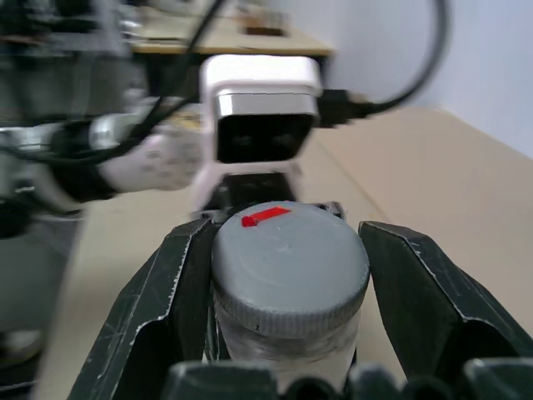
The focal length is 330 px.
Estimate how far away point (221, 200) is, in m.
0.163
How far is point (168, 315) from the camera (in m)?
0.059
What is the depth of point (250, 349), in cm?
9.1
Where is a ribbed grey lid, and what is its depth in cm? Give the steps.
Location: (291, 272)
Edge pixels: (212, 270), (368, 270)
Size in pixels = 368 − 212 = 156 px
True size ≈ 4.3 cm
Depth = focal length × true size ÷ size in pixels = 330 × 4.3 ÷ 156 = 9.1 cm
